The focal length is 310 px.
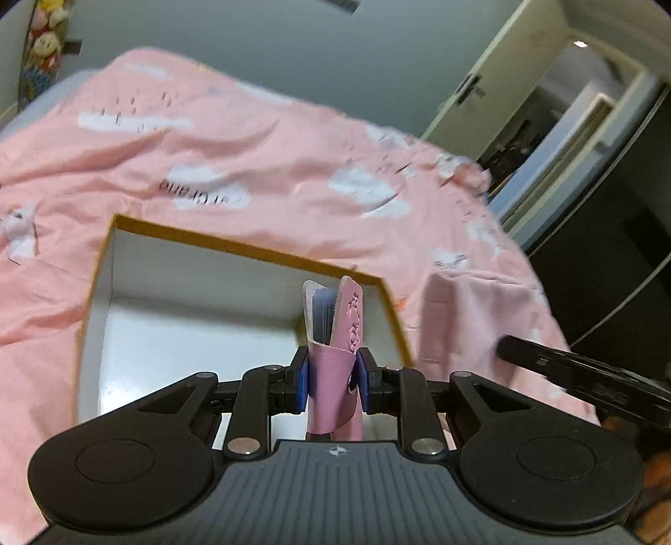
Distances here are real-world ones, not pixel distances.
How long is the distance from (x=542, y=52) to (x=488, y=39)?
583mm

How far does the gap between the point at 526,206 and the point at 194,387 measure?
364.8 cm

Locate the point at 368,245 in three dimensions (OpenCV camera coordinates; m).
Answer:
(0.058, -0.060, 0.551)

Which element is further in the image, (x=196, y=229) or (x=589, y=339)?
(x=589, y=339)

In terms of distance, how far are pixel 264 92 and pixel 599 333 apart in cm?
212.4

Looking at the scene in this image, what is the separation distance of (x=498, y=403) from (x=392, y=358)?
0.834ft

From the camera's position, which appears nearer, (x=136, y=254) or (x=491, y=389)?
(x=491, y=389)

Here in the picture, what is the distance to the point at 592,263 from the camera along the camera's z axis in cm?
147.4

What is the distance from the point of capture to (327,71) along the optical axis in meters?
1.555

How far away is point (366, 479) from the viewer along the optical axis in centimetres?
5.1

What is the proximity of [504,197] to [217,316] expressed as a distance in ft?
11.573

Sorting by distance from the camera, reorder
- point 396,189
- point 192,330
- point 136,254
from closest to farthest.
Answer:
point 136,254 < point 192,330 < point 396,189

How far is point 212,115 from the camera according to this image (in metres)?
0.492

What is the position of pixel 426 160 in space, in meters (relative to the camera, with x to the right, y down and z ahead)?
(0.321, -0.423, 1.026)

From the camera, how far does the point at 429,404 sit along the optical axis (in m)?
0.077

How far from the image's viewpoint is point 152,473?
45 mm

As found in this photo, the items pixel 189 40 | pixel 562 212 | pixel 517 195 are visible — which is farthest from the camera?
pixel 517 195

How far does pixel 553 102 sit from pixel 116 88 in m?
5.017

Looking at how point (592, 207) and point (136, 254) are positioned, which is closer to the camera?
point (136, 254)

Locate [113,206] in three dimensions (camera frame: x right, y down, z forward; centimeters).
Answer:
(-27.9, -9.1, 31.2)

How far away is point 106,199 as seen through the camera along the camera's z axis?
0.998 ft

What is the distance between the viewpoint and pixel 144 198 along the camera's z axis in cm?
36.3

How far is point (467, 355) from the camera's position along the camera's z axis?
18.6cm
